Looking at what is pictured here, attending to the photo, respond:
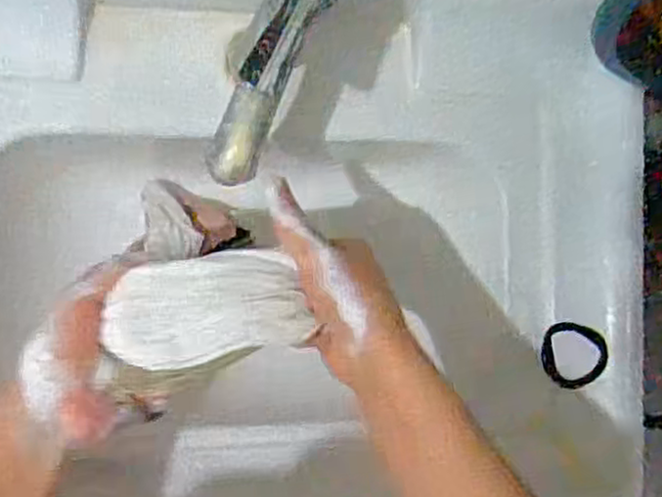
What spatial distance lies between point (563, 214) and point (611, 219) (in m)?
0.034

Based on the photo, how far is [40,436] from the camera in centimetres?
34.4

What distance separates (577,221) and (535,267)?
0.046 m

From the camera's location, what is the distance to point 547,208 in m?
0.567

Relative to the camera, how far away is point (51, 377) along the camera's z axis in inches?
13.96

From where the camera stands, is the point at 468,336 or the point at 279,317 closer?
the point at 279,317

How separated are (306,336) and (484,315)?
0.238 meters

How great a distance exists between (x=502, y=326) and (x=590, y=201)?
0.384 ft

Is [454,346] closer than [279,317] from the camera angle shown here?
No

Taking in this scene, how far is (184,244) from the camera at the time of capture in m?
0.570

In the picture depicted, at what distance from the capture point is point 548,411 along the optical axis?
57.7cm

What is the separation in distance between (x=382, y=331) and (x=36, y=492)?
0.644 feet

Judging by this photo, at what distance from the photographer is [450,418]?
372mm

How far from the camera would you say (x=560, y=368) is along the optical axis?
57.6 centimetres

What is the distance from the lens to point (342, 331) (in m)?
0.387

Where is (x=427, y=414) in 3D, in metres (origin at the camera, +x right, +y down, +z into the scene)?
(0.050, 0.086, 0.373)

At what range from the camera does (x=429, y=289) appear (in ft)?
2.032

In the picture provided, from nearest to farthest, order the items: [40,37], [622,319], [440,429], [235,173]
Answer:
[440,429] → [235,173] → [40,37] → [622,319]

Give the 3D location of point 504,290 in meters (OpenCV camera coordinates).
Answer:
(0.137, 0.034, 0.582)

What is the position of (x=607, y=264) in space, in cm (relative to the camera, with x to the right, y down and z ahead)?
(20.9, 1.3, 56.4)

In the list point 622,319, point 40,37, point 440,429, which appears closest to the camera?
point 440,429

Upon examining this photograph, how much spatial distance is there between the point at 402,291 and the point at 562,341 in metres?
0.136

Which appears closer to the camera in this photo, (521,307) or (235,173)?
(235,173)
